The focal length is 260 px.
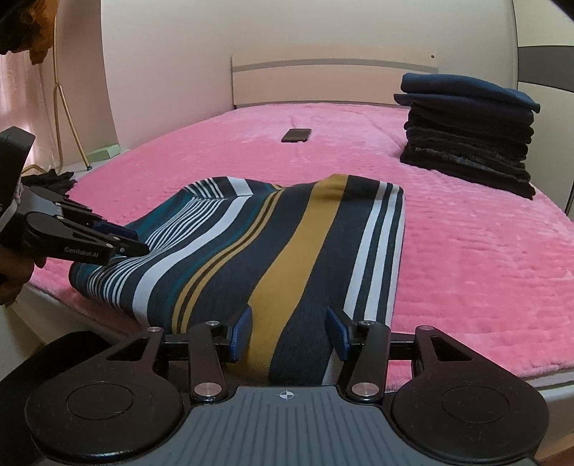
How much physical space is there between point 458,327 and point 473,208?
0.276 meters

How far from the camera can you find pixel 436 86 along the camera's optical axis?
42.5 centimetres

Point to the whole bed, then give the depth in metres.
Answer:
(484, 258), 0.265 metres

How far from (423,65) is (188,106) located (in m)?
1.395

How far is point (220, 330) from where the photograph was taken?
9.4 centimetres

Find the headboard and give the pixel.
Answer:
(334, 81)

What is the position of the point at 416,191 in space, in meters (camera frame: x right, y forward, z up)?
(0.234, 0.421, 0.096)

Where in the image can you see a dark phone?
(296, 135)

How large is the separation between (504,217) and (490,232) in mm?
84

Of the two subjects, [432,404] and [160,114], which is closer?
[432,404]

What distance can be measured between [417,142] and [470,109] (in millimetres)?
151

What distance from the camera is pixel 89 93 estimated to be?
0.776 m

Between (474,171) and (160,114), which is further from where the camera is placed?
(160,114)

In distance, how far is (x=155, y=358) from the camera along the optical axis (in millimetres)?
66

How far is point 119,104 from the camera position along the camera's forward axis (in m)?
0.845

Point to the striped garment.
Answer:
[287,247]

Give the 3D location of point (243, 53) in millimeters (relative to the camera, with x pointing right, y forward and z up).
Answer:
(-301, 1563, 1427)

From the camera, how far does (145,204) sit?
0.465 meters

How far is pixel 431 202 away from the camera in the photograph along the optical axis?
0.387 meters

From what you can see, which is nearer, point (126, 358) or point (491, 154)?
point (126, 358)

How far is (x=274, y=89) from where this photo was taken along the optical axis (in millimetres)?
1670
